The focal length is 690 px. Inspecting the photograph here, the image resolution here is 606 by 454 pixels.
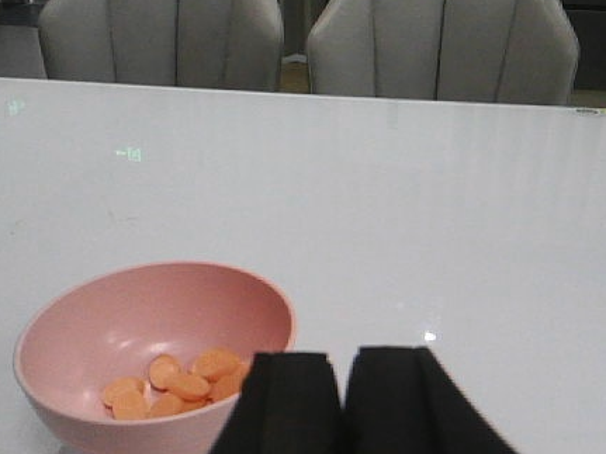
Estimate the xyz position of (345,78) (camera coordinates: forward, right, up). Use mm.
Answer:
(1296, 80, 281)

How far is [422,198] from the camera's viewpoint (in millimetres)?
637

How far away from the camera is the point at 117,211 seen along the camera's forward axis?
2.003 feet

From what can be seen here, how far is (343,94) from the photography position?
1.302 metres

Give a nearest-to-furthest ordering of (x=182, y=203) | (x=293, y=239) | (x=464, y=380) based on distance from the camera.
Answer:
1. (x=464, y=380)
2. (x=293, y=239)
3. (x=182, y=203)

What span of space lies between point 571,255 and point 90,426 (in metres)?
0.390

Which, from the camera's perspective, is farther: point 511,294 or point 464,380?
point 511,294

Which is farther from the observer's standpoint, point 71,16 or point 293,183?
point 71,16

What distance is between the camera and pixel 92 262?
1.748ft

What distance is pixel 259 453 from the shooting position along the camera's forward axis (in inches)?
3.53

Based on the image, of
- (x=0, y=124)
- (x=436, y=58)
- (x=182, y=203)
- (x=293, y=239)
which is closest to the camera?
(x=293, y=239)

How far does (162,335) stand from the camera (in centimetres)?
41.8

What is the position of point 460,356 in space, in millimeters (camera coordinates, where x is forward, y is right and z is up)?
(429, 98, -80)

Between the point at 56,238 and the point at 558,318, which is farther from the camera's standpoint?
the point at 56,238

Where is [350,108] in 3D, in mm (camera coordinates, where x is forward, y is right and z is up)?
(876, 61, 150)

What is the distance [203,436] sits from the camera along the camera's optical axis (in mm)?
323

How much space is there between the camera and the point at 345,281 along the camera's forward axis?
50.8 centimetres

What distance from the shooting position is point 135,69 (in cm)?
145.0

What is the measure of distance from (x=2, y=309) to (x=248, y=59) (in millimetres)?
958

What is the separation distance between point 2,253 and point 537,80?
98.8cm

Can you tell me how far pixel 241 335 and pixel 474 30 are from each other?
3.471ft

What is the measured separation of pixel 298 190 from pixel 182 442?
14.36 inches
